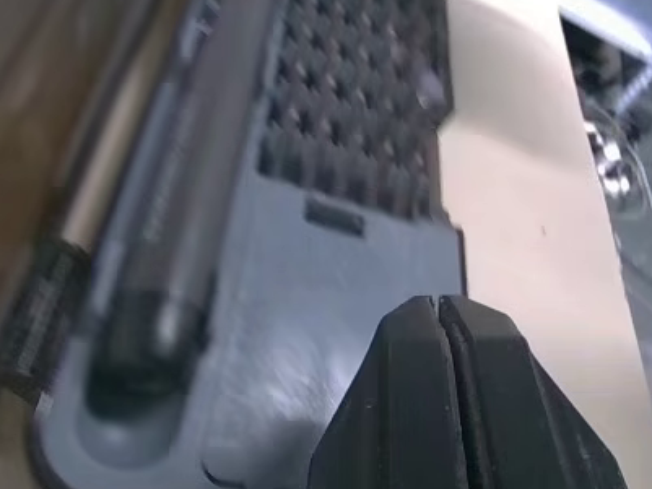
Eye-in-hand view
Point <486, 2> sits 11 inches from the camera.
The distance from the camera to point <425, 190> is 7 inches.
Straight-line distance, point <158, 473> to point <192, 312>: 1 inch.
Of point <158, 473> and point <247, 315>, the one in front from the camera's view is point <158, 473>.
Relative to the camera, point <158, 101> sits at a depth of 6 inches.
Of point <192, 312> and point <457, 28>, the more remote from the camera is point <457, 28>.
